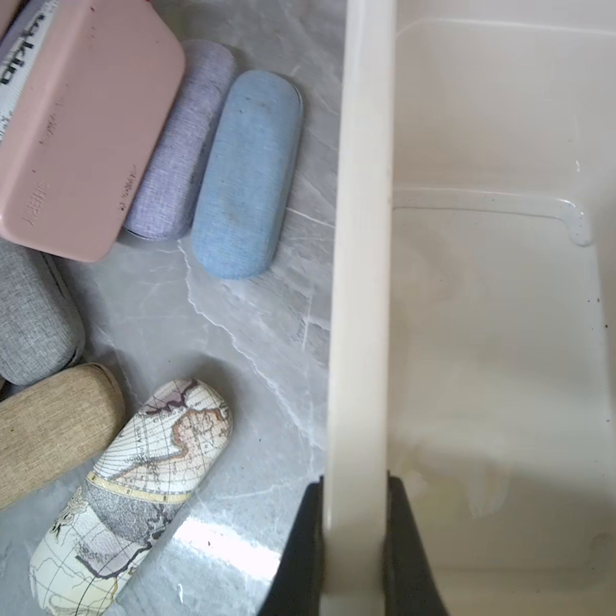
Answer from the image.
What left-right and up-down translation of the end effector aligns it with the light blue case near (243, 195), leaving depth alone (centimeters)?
Left: 7.1 centimeters, then up: 4.2 centimeters

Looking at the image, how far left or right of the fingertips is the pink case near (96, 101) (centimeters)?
Left: 15.1 centimeters

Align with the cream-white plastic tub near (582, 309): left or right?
Right

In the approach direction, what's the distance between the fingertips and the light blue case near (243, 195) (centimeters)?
20.5 centimeters

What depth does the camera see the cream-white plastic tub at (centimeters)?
25.8 centimeters

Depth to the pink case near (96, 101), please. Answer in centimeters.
21.5 centimeters

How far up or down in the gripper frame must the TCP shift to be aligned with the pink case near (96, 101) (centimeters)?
Up: 9.9 centimeters

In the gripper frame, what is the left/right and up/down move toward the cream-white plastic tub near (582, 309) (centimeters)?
Right: 18.2 centimeters, then down: 2.9 centimeters

